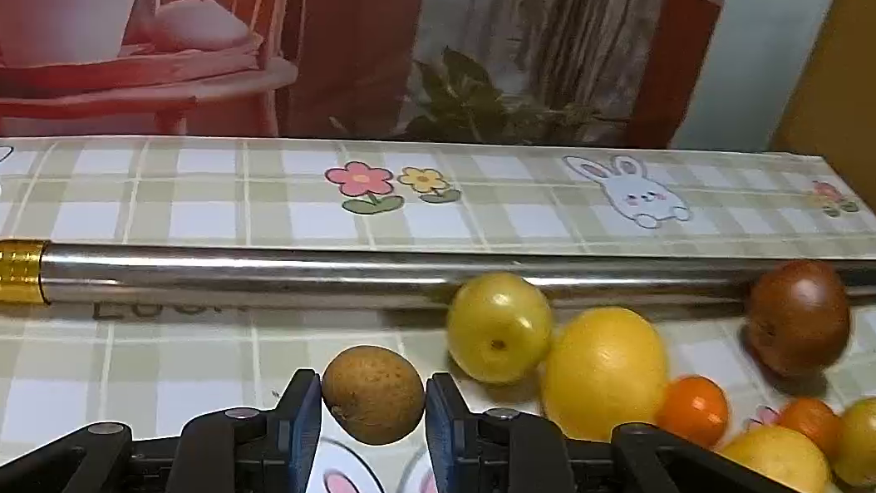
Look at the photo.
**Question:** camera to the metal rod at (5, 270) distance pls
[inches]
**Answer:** 9.7 inches.

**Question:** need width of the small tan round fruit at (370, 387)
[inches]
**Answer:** 0.9 inches.

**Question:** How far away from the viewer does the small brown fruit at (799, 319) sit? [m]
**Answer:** 0.267 metres.

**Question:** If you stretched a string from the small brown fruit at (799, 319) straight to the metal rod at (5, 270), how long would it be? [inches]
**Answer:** 15.4 inches.

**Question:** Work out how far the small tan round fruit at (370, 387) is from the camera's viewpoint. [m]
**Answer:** 0.148 metres.

